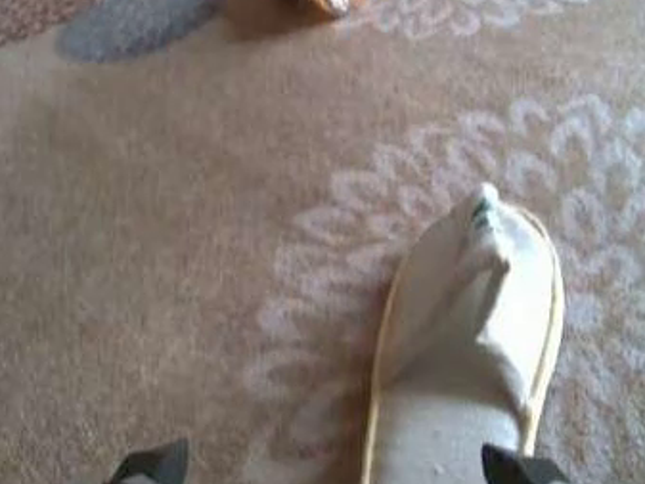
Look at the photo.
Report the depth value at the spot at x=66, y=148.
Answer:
It's roughly 0.64 m from the lens.
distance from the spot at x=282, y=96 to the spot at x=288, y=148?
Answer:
My estimate is 0.08 m.
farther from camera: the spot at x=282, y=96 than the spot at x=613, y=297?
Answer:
Yes.
